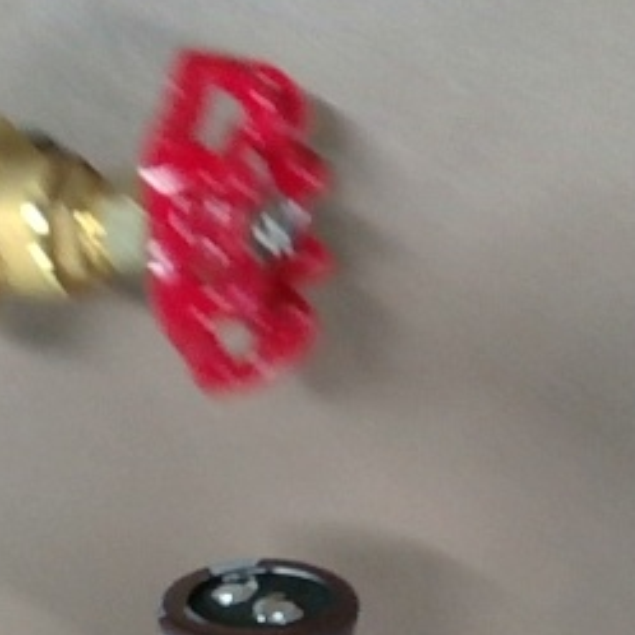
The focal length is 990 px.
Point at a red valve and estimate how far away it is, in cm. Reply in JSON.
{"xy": [233, 251], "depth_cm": 13.9}
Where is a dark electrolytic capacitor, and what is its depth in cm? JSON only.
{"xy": [256, 633], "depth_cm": 13.7}
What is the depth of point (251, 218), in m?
0.140
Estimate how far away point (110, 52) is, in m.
0.173
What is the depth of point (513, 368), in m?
0.180
